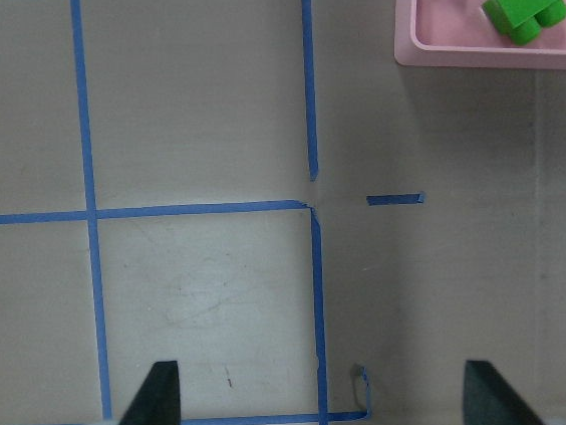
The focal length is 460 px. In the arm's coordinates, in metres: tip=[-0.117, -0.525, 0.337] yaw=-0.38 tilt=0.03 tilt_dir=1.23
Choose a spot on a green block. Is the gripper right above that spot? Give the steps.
Green block: pixel (527, 0)
Spot straight below the gripper: (300, 231)
Offset right in the picture ≈ 0.219 m
Offset up in the picture ≈ 0.228 m
Picture right, in the arm's axes = (cos(yaw), sin(yaw)) = (cos(-0.38), sin(-0.38)) = (0.929, -0.371)
Picture up, in the arm's axes = (-sin(yaw), cos(yaw)) = (0.371, 0.929)
Move = offset right × picture right + offset up × picture up = 0.219 × (0.929, -0.371) + 0.228 × (0.371, 0.929) = (0.288, 0.131) m
Target = tip + move = (-0.117, -0.525) + (0.288, 0.131) = (0.171, -0.394) m
Distance to move = √(0.288² + 0.131²) = 0.316 m
Lined up (within 0.02 m)? 0.316 ≥ 0.02, so no
